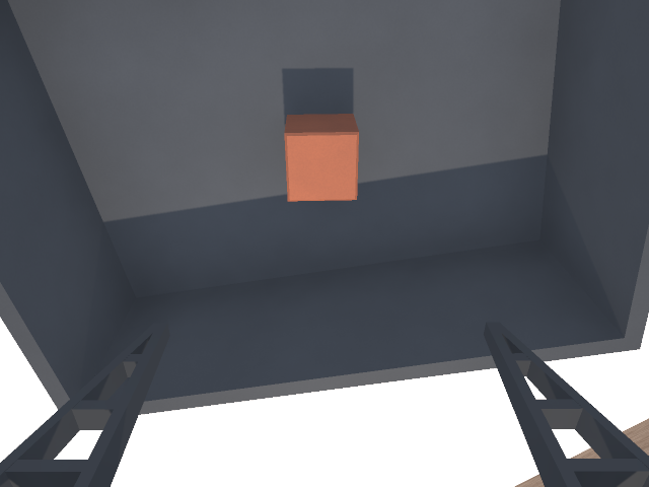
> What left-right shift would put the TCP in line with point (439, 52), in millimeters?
53 mm right
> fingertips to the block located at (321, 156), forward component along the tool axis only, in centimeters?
9.4 cm
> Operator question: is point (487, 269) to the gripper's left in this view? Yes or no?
no
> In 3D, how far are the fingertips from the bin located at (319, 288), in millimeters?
126 mm
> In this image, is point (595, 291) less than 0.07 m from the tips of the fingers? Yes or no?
no
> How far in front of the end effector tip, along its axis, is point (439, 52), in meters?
0.129 m
